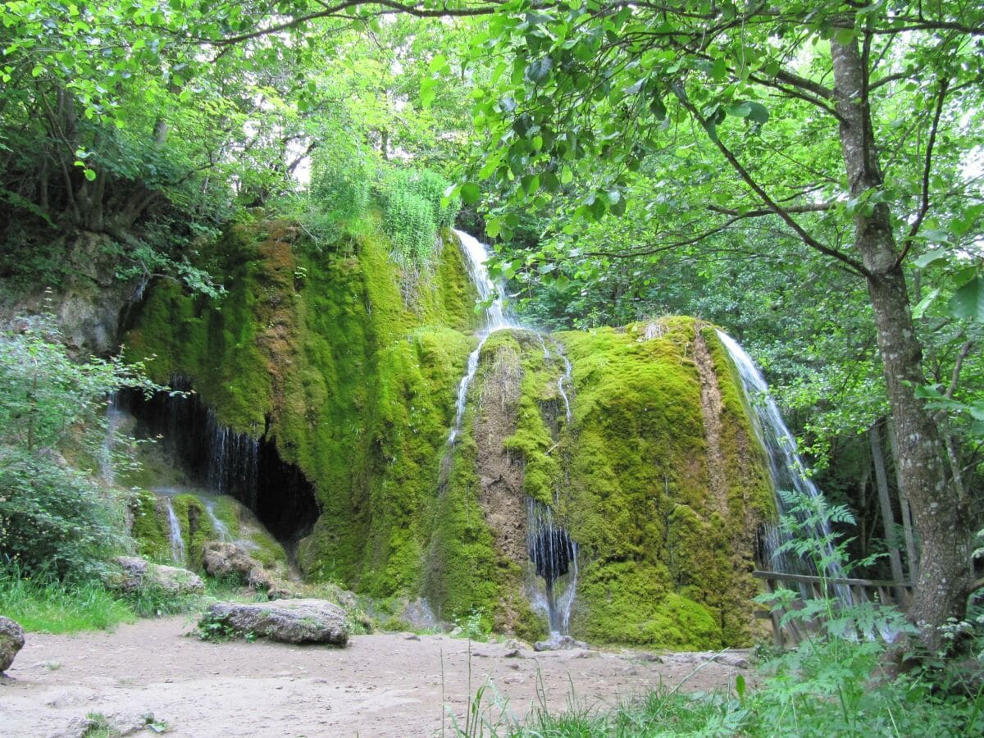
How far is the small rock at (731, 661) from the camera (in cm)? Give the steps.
Edges: (715, 657), (749, 664)
True span ≈ 34.0 cm
Apparent span = √((749 - 715)² + (664 - 657)²) = 35 px
Focal length ≈ 660 px
Distance = focal length × true span / apparent span = 660 × 34.0 / 35 = 641.1 cm
